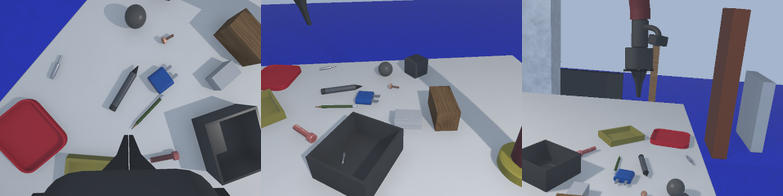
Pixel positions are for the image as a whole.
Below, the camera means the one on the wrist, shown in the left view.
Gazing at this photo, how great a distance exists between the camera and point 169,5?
1.064 ft

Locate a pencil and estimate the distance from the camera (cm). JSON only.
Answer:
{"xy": [148, 110], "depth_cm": 32.6}

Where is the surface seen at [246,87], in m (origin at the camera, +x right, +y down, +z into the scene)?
(0.264, -0.024, 0.348)

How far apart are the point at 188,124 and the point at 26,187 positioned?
0.375 m

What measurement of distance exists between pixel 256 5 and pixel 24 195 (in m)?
0.652

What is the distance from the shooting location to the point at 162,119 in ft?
1.104

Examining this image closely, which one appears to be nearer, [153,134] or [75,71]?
[75,71]

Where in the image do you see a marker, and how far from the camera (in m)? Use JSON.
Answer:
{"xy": [123, 89], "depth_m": 0.311}

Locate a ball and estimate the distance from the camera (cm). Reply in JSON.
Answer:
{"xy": [135, 16], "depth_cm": 28.0}

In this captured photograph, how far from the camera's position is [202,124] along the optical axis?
295 millimetres

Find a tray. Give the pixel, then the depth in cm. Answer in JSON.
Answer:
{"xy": [29, 135], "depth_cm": 31.3}

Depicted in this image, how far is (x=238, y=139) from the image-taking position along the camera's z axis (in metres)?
0.350

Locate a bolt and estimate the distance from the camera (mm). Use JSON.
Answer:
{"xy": [165, 157], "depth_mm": 327}

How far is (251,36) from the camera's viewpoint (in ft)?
0.954

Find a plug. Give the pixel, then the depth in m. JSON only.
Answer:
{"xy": [162, 79], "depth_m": 0.314}

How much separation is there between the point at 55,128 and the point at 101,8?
10.46 inches

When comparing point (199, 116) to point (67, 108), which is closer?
point (67, 108)

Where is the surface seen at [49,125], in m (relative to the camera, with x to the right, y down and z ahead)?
(-0.168, 0.056, 0.315)

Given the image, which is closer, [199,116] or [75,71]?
[75,71]

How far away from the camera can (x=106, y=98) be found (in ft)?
1.064

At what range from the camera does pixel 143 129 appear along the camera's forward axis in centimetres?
33.4

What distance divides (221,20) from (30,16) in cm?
109.9

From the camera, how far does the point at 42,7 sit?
96.7 cm
